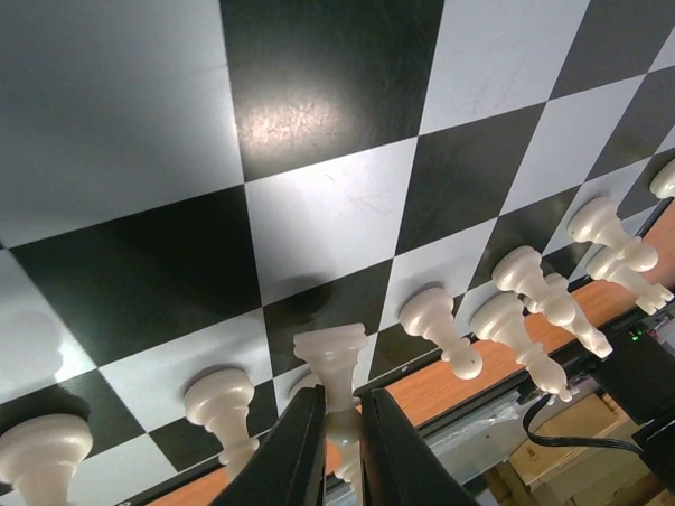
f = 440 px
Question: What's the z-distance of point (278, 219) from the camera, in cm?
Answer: 7.4cm

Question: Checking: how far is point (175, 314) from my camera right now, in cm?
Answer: 7.8cm

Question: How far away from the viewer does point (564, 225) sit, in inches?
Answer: 5.3in

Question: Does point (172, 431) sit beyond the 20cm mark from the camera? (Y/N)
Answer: N

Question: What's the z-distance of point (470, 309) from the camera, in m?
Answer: 0.145m

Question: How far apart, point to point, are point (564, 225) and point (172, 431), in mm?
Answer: 126mm

